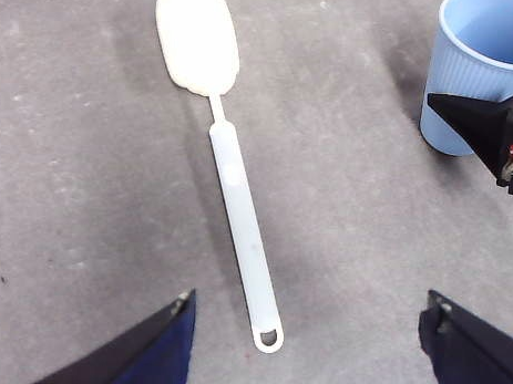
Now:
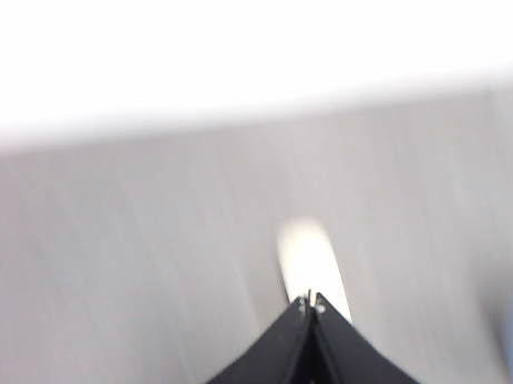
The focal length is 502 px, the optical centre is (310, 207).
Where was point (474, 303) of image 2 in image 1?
[400, 79]
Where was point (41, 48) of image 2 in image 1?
out of view
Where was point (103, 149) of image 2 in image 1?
out of view
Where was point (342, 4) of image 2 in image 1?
out of view
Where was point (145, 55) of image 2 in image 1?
out of view
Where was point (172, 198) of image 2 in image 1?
out of view
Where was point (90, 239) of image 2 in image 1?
out of view
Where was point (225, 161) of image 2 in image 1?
out of view
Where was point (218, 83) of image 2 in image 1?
out of view
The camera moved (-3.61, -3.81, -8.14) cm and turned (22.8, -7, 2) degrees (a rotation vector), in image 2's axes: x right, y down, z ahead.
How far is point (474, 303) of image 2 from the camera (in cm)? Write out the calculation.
Same point in image 1: (400, 79)
Lens distortion: small
With the camera's turn undone = (400, 79) rotated by (-22.8, 7, -2) degrees = (462, 277)
Disparity in y = 277 - 303 = -26 px
Pixels from centre = 277 - 207 = 70 px
Depth = (focal length * move down - pixels from centre * move ahead) / disparity = (502 * (-3.81) - 70 * (-8.14)) / (-26) = (-1912.62 - (-569.8)) / (-26) = -1342.82 / (-26) = 51.6 cm
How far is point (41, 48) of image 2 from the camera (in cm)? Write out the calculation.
Same point in image 1: out of view, so can't triangulate
Estimated depth ≈ 62.2 cm
